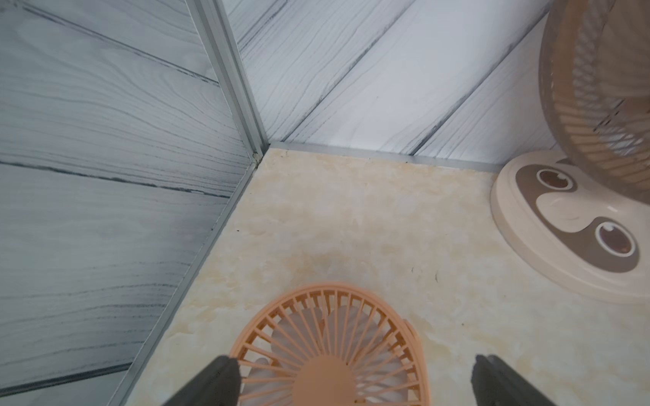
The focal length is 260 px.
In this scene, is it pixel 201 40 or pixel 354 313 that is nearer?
pixel 354 313

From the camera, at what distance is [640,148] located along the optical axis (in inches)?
8.14

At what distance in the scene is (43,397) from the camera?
23.1 centimetres

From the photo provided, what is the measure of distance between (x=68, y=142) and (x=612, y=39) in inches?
18.11

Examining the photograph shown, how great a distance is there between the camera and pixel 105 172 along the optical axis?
0.256 meters

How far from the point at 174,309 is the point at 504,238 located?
1.273 feet

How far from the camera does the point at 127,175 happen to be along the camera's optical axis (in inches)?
10.79

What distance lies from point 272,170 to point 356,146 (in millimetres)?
147

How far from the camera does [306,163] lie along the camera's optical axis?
398 mm

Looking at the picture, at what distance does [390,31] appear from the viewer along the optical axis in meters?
0.313

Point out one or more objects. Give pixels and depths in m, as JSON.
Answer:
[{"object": "orange fan", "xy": [330, 331], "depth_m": 0.169}]

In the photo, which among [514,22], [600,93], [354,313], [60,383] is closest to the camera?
[354,313]

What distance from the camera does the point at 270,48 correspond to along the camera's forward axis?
0.362 meters

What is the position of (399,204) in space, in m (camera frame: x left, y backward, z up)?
(-0.098, -0.329, -0.003)

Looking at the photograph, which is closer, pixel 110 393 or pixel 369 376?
pixel 369 376

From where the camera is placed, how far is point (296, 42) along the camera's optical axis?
13.71 inches

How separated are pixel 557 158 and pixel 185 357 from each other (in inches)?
19.42

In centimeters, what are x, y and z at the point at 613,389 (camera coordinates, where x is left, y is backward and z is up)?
(-24.3, -19.4, -14.7)
